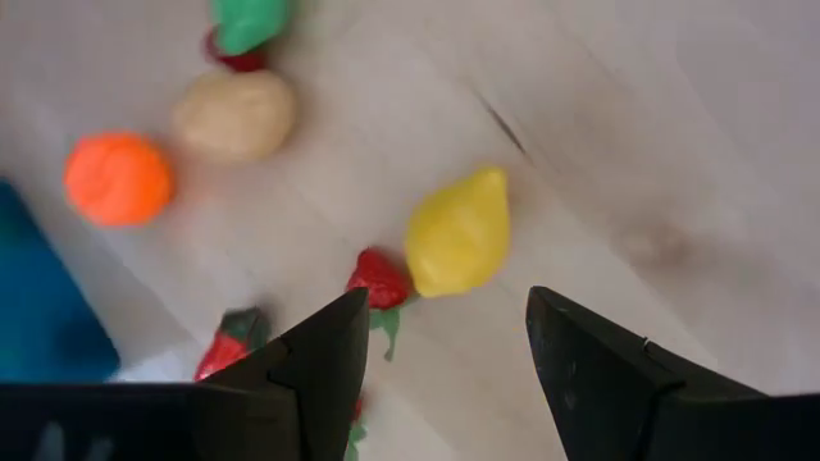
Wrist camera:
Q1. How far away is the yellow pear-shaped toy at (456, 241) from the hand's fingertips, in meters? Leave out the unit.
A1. 0.056

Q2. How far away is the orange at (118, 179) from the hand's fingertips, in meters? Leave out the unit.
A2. 0.198

